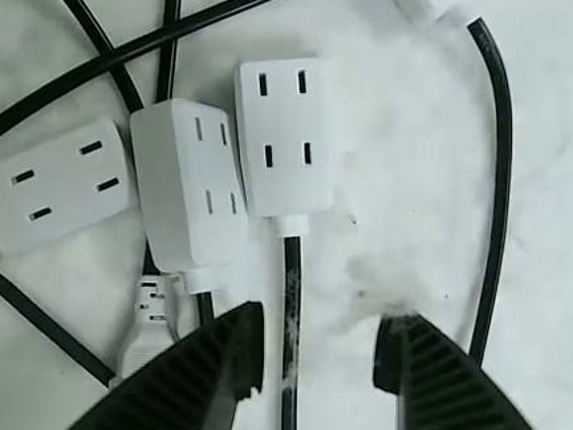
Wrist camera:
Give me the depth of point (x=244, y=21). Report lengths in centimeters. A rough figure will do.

21 cm.

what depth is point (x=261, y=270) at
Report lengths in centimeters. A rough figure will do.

21 cm.

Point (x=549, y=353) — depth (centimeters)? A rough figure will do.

21 cm.

